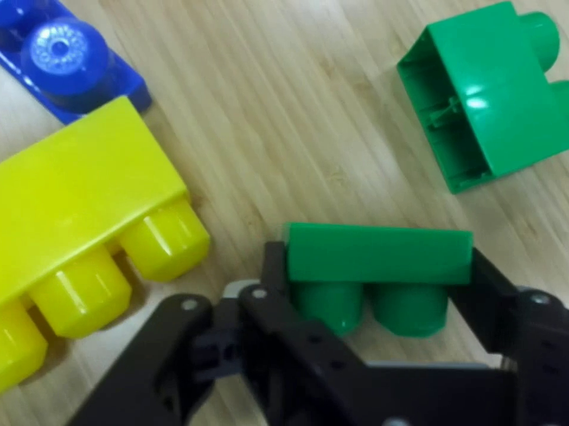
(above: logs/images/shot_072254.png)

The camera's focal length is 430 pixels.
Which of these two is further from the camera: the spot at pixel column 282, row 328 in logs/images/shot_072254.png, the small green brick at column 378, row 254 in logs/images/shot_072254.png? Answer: the small green brick at column 378, row 254 in logs/images/shot_072254.png
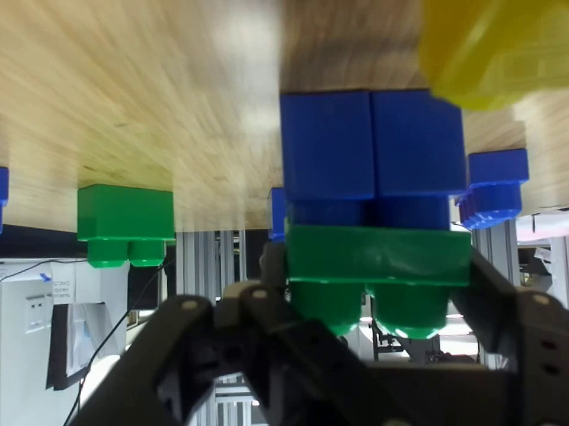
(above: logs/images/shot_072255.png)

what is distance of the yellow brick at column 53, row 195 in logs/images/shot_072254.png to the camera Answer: roughly 0.14m
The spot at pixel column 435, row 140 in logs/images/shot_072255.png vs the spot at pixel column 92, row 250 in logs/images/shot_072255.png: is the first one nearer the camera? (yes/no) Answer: yes
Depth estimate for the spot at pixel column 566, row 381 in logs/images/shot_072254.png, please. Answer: roughly 0.08m
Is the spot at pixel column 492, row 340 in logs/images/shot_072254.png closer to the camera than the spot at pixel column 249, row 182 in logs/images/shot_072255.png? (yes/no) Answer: yes
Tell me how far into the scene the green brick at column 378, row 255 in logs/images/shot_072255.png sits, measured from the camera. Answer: roughly 0.14m
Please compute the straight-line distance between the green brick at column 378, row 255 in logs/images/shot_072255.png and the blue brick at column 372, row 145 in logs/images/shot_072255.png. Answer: roughly 0.04m
